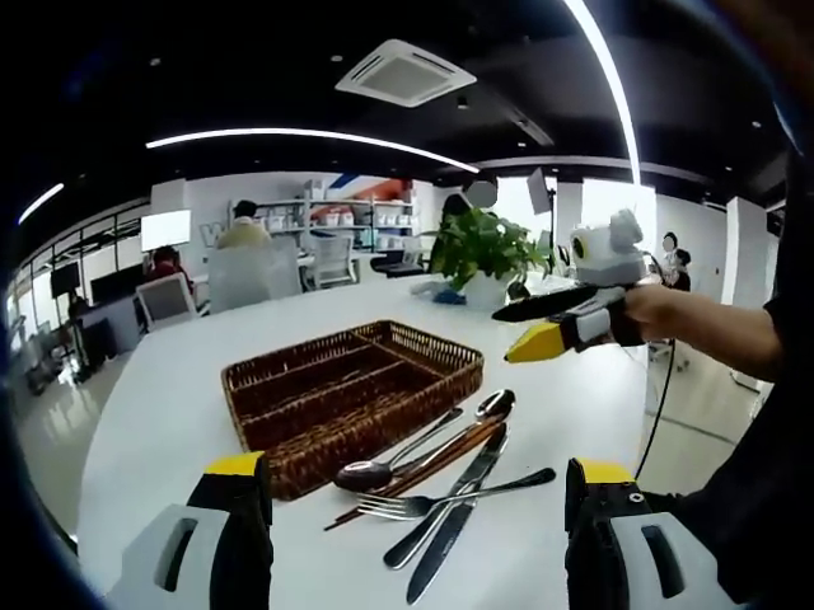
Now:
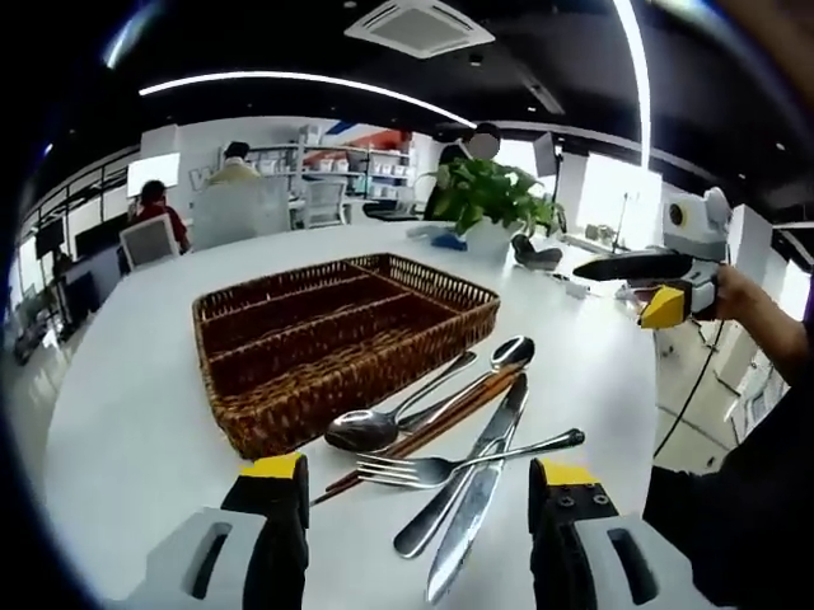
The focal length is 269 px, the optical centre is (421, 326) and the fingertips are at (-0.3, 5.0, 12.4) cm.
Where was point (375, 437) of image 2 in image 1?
[373, 481]
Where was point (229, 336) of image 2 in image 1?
[255, 401]
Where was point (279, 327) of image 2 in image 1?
[296, 394]
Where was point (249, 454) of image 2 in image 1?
[276, 493]
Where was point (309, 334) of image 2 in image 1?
[320, 402]
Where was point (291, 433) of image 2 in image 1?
[309, 480]
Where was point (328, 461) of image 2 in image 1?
[336, 500]
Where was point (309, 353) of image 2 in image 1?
[322, 416]
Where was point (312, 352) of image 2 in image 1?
[324, 415]
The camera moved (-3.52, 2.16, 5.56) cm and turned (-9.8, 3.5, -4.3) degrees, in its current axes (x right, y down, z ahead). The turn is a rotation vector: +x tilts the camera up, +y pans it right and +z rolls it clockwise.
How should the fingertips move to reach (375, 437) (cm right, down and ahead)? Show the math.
In image 1: (373, 481)
Lens distortion: too large to triangulate
Depth ≈ 17.6 cm
Right of the camera ≈ -3.2 cm
Down from the camera ≈ 7.7 cm
Offset = (right, down, depth) − fingertips = (-3.2, 7.7, 17.6) − (-0.3, 5.0, 12.4) = (-2.9, 2.7, 5.2) cm
Between the fingers? no
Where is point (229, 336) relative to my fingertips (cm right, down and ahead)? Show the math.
In image 1: (255, 401)
Lens distortion: too large to triangulate
Depth ≈ 24.1 cm
Right of the camera ≈ -21.1 cm
Down from the camera ≈ 1.0 cm
Offset = (right, down, depth) − fingertips = (-21.1, 1.0, 24.1) − (-0.3, 5.0, 12.4) = (-20.8, -4.0, 11.7) cm
Between the fingers? no
